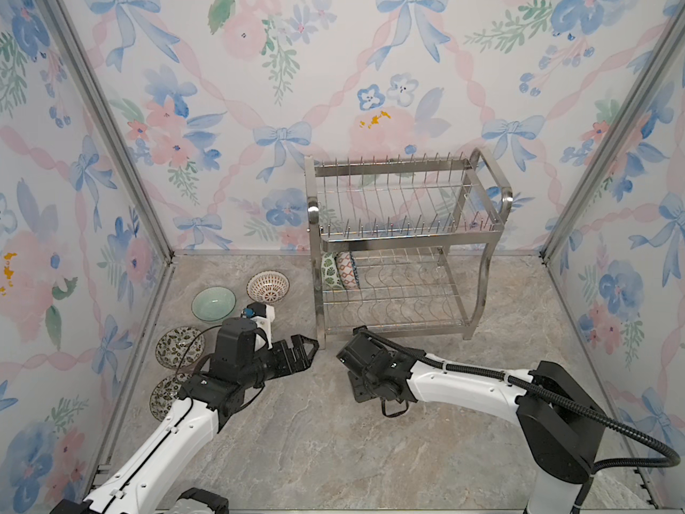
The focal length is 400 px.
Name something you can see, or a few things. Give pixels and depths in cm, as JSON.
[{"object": "green leaf pattern bowl", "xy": [331, 279], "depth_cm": 103.4}, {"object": "blue triangle pattern bowl", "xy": [344, 261], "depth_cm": 103.7}, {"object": "maroon patterned white bowl", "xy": [269, 286], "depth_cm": 112.8}, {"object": "black floral bowl", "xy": [178, 347], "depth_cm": 100.2}, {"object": "mint green bowl", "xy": [213, 304], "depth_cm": 107.4}]
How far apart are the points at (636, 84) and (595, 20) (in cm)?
18.3
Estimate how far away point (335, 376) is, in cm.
97.0
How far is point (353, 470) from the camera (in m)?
0.834
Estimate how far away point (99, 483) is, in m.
0.825
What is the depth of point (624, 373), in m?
0.942
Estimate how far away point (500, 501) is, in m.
0.798
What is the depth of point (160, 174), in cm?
104.7
